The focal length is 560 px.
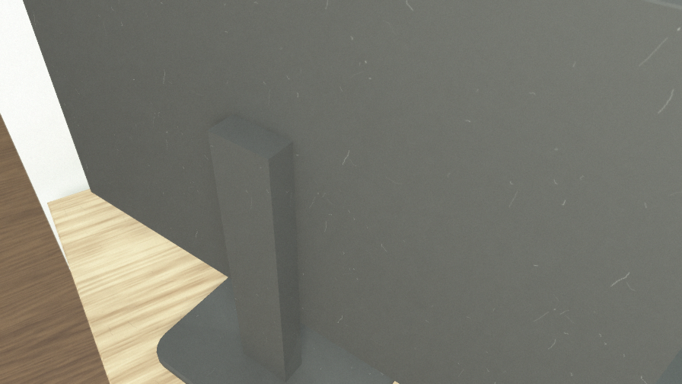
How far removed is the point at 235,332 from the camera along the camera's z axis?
577 mm

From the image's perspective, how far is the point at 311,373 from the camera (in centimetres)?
54.3

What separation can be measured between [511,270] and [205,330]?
1.193 ft

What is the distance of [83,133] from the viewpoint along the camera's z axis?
1.859 ft

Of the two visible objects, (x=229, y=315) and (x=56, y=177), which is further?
(x=56, y=177)

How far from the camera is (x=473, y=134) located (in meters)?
0.288

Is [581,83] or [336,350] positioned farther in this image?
[336,350]

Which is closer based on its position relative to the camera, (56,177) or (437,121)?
(437,121)

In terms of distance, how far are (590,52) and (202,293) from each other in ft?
1.661

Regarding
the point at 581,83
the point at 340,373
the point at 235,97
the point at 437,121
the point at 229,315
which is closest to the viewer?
the point at 581,83

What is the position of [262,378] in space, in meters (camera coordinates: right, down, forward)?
(-0.076, 0.180, 0.538)

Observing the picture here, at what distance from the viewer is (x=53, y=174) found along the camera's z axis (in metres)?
0.781

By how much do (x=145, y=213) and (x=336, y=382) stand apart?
0.857 ft

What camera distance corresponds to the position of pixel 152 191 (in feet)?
1.786

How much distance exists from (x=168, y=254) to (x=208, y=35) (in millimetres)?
373

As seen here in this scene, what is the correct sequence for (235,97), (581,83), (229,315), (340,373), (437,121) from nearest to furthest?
(581,83), (437,121), (235,97), (340,373), (229,315)

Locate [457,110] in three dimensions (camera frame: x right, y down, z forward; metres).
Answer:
(0.060, -0.042, 0.286)

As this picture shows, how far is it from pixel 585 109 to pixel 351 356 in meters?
0.385

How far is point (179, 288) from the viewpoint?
0.635 metres

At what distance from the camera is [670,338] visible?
284mm

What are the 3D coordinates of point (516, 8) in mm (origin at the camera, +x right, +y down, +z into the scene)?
(76, -79, 240)

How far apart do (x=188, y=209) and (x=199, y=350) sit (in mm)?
148

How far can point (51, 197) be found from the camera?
31.51 inches
